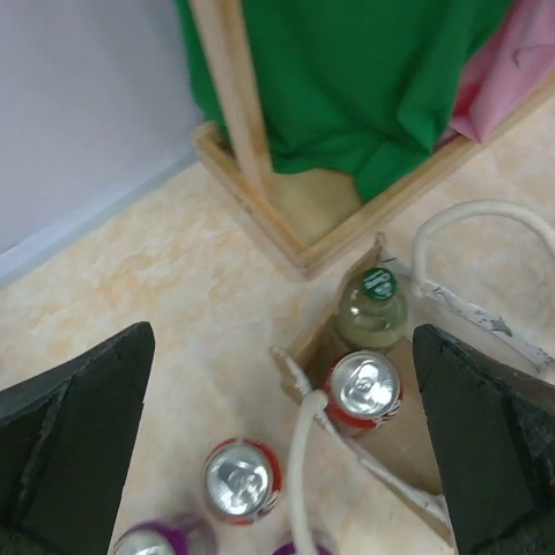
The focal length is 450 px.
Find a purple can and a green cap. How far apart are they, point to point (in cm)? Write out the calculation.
Purple can: at (184, 534), depth ≈ 35.3 cm
Green cap: at (379, 282), depth ≈ 33.7 cm
Offset across the image ≈ 24.9 cm
Depth offset = 35.3 - 33.7 = 1.6 cm
Distance = √(offset across the image² + depth offset²) = √(24.9² + 1.6²) = 25.0 cm
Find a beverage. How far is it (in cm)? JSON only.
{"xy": [243, 474], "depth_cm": 34.4}
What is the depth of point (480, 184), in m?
0.556
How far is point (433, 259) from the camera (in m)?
0.522
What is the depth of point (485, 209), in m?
0.275
